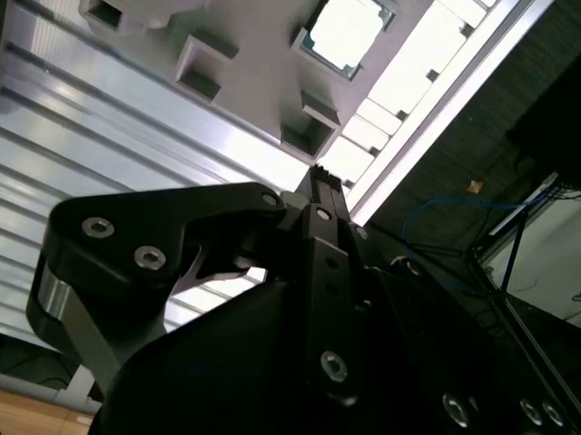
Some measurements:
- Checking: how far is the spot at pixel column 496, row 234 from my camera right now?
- ~1.106 m
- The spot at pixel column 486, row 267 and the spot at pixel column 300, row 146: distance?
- ~1.250 m
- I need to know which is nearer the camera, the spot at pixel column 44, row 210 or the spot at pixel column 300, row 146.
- the spot at pixel column 300, row 146
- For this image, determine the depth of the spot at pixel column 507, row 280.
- ~1.093 m
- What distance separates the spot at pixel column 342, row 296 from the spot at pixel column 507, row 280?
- ~1.215 m
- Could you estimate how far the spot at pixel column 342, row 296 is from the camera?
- ~0.086 m
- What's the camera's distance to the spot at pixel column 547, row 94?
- ~1.085 m
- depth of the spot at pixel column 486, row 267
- ~1.295 m
